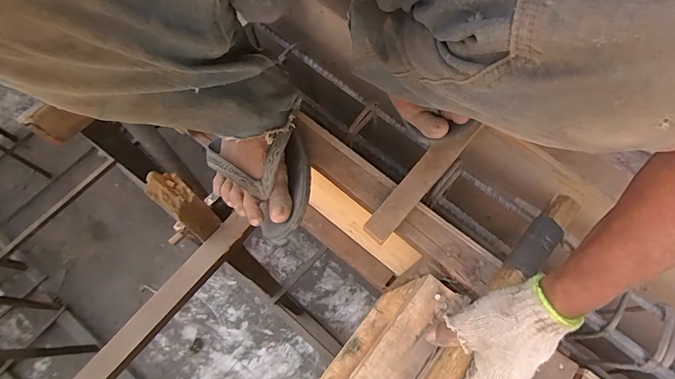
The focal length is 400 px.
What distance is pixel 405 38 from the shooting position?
0.346 m

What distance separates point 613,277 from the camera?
31.8cm

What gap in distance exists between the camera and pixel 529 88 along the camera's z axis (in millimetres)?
223

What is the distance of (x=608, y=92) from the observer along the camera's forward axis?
0.638 feet

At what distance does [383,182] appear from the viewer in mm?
503

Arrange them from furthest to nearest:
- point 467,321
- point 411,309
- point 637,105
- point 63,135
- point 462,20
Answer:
point 63,135 > point 411,309 > point 467,321 > point 462,20 > point 637,105

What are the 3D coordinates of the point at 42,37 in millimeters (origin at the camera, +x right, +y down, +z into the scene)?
(-120, -62, 160)

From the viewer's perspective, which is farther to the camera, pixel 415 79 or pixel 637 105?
pixel 415 79

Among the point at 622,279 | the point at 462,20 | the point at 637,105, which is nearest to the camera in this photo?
the point at 637,105

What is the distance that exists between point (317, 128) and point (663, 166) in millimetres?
361

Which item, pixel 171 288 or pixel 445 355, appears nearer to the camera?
pixel 445 355

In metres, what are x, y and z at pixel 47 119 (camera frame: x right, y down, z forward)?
(-0.745, -0.179, 1.014)

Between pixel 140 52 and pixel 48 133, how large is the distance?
42.44 inches

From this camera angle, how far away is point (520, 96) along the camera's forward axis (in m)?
0.233

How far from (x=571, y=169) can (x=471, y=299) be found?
21.7cm

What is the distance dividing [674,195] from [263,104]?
1.203 feet

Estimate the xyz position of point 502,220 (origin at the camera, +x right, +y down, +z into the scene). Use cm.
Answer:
(29.4, 5.5, 70.3)

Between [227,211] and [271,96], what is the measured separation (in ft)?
1.770

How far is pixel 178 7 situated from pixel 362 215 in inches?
20.99

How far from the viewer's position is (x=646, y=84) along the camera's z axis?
0.183m

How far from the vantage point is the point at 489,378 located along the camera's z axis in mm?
364

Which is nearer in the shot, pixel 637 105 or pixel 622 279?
pixel 637 105

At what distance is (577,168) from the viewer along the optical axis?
507 mm
